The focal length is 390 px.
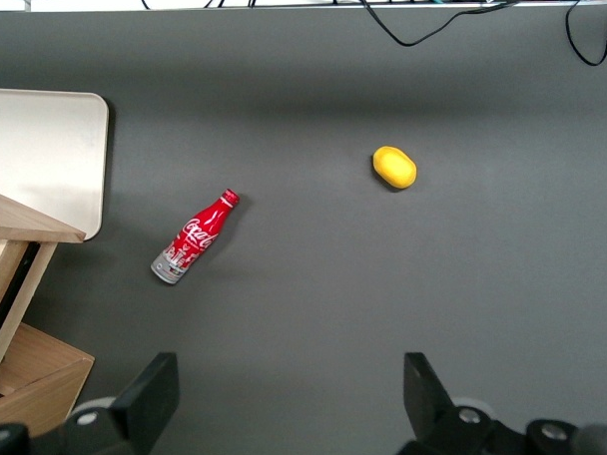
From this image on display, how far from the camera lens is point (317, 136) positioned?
0.688 m

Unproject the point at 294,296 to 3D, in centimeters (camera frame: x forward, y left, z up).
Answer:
(68.3, 1.7, -12.3)

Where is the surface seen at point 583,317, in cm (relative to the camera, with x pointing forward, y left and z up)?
(65.9, -49.2, -15.9)

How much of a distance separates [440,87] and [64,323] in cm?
80.5

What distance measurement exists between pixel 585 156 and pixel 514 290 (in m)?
0.270

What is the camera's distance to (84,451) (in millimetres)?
83

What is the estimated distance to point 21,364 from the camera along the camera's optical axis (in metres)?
0.609

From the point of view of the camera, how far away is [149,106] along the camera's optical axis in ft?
2.313

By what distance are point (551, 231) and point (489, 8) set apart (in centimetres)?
41.4

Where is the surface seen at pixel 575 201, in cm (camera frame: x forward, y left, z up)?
(66.4, -48.0, 4.7)

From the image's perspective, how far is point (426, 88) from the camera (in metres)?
0.681

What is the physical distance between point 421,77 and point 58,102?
667mm

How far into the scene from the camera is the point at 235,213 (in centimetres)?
69.1

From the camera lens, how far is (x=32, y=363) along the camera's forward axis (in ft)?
2.043

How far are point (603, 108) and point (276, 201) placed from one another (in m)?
0.604

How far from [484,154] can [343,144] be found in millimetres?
250

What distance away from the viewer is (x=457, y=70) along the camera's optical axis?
67.9 cm

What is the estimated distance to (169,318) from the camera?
693 millimetres
